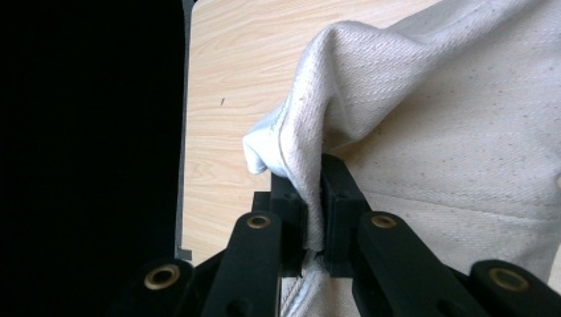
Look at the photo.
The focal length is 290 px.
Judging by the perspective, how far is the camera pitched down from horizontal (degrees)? 54 deg
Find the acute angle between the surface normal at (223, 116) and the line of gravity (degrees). 0 deg
